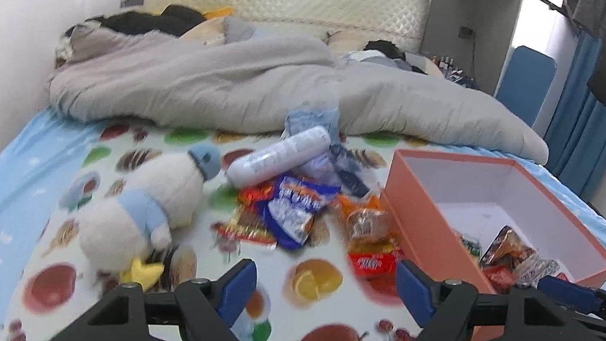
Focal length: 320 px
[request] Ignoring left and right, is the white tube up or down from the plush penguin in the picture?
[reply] up
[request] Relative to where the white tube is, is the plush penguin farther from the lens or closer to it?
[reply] closer
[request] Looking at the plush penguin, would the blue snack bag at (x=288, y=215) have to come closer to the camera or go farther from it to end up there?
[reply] closer
